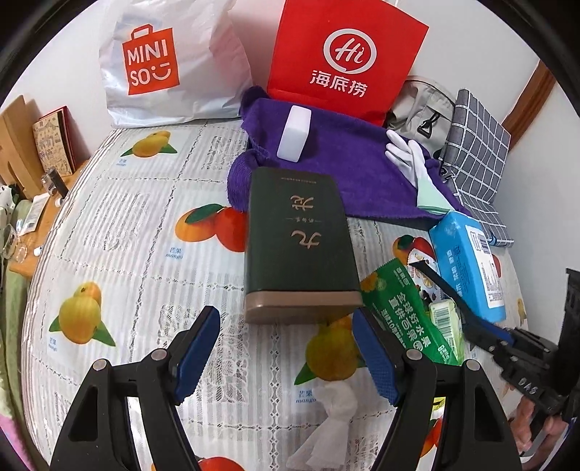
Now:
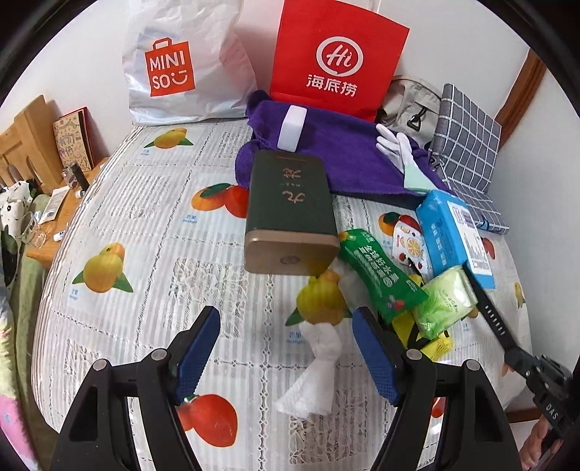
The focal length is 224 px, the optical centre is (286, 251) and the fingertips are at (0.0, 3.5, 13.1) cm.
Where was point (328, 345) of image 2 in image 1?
[343, 406]
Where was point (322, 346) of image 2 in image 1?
[336, 408]
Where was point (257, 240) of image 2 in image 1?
[264, 305]
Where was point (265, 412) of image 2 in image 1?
[276, 469]
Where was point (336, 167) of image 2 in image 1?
[343, 181]
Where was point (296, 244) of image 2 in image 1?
[312, 306]
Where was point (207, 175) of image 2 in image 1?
[194, 193]
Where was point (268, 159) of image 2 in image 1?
[270, 182]
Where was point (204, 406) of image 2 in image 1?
[211, 467]
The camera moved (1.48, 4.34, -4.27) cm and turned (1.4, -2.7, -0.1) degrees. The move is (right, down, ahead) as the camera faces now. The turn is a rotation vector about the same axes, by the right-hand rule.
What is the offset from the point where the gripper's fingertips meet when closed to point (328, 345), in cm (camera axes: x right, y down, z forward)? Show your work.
Same point in image 1: (343, 406)
Lens distortion: too large to triangulate
Depth by eye ≈ 19.5 cm
Right of the camera ≈ 4.0 cm
Down from the camera ≈ 8.9 cm
From the fingertips = (right, down, depth) − fingertips = (4.0, 8.9, 19.5) − (0.0, 3.5, 13.1) = (4.0, 5.4, 6.4) cm
Between the fingers? no
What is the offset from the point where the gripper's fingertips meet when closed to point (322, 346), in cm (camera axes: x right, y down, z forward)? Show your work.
Same point in image 1: (336, 408)
Lens distortion: too large to triangulate
Depth by eye ≈ 19.3 cm
Right of the camera ≈ 3.4 cm
Down from the camera ≈ 8.8 cm
From the fingertips = (right, down, depth) − fingertips = (3.4, 8.8, 19.3) − (0.0, 3.5, 13.1) = (3.4, 5.3, 6.2) cm
Between the fingers? no
